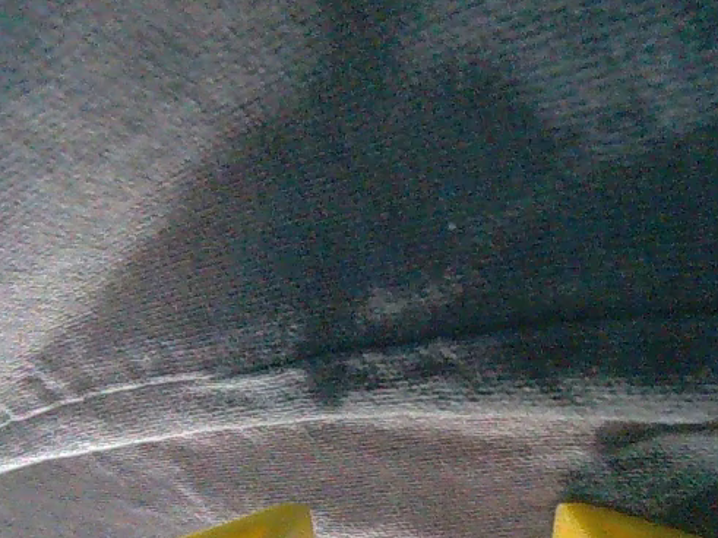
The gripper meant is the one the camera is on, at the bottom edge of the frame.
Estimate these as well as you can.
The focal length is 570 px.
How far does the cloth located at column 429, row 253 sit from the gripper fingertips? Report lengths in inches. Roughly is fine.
2
